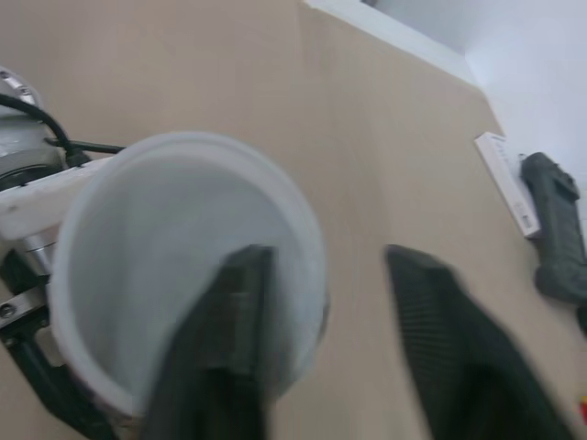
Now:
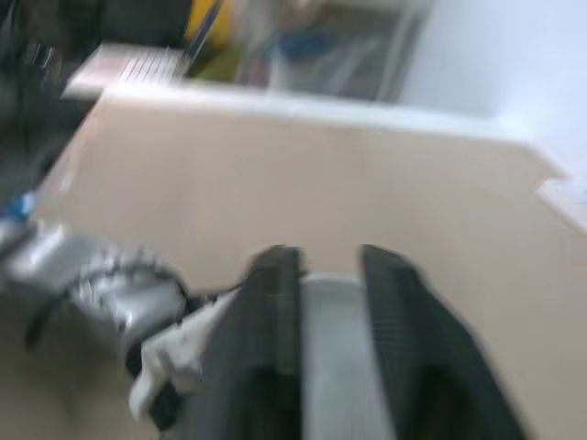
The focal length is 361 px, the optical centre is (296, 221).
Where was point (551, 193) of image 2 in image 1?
[486, 145]
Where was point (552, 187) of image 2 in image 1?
[490, 140]
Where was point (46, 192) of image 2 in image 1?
out of view
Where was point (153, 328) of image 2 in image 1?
[8, 179]
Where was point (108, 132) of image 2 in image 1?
out of view
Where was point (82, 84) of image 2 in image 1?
out of view
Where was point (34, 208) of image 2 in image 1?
out of view
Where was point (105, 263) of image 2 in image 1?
out of view
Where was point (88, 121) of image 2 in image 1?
out of view
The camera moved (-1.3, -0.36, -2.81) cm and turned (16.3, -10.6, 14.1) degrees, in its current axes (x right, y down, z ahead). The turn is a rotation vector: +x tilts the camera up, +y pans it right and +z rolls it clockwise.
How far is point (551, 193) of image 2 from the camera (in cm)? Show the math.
Same point in image 1: (486, 145)
Lens distortion: small
Without the rotation = (486, 145) rotated by (-16.3, 10.6, -14.1) degrees = (557, 189)
Parallax in x = 557 − 551 = 6 px, too small to triangulate
Estimated depth ≈ 55.2 cm
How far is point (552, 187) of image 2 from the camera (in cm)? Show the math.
Same point in image 1: (490, 140)
Lens distortion: small
Without the rotation = (490, 140) rotated by (-16.3, 10.6, -14.1) degrees = (559, 183)
Parallax in x = 559 − 552 = 7 px, too small to triangulate
Estimated depth ≈ 56.6 cm
